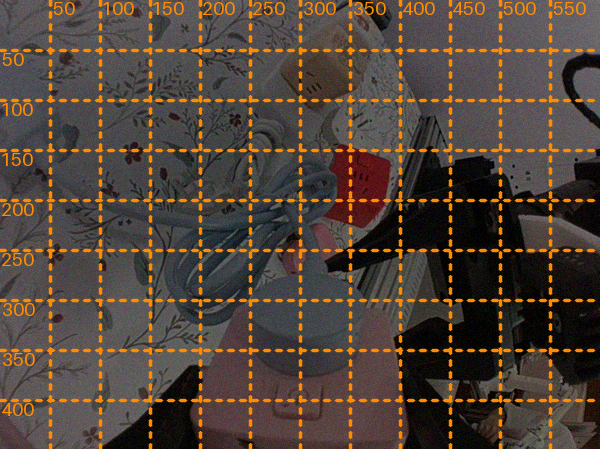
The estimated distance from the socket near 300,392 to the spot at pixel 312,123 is 0.278 m.
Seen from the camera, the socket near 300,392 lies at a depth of 0.078 m.
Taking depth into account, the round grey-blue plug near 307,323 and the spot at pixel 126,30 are 0.263 m apart.
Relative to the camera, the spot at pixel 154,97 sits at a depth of 0.226 m.
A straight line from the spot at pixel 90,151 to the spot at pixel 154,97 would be 0.071 m long.
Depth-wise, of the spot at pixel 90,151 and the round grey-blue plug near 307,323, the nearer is the round grey-blue plug near 307,323.
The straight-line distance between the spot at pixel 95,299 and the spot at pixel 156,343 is 0.057 m.
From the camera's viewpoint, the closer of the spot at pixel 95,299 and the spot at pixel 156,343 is the spot at pixel 95,299.
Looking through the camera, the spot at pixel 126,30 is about 0.205 m away.
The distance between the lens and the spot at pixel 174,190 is 0.236 m.
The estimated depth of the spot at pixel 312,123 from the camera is 0.314 m.
